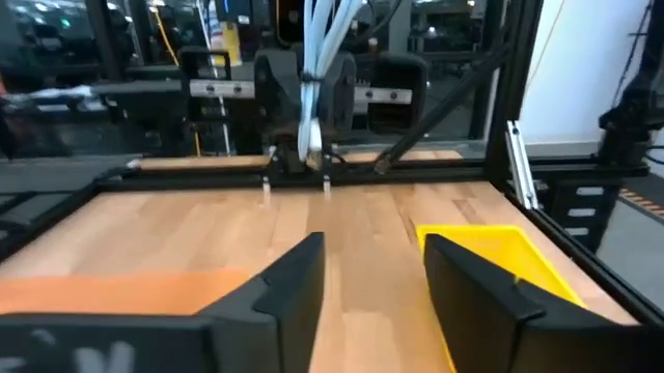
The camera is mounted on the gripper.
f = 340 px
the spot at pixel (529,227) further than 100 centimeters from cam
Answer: no
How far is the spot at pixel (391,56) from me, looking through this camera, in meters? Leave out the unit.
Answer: 0.253
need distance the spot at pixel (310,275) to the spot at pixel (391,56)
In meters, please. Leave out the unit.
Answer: 0.217
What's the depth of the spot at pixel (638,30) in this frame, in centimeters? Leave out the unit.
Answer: 300.1
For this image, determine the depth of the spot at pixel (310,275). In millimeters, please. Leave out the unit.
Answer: 80
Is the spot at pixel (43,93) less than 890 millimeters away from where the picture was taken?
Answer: no
